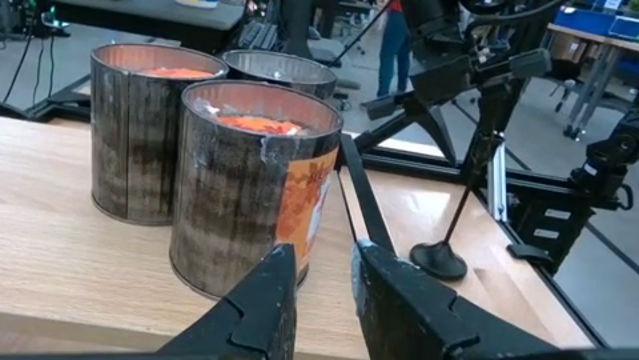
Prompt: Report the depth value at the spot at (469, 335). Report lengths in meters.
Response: 0.06

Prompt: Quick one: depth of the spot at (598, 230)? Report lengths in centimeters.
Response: 291

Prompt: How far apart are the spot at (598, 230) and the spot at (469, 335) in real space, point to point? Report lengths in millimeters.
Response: 3359

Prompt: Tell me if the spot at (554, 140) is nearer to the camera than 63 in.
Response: No

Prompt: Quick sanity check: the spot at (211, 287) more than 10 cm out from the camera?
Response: Yes

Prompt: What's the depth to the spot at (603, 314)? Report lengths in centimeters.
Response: 213

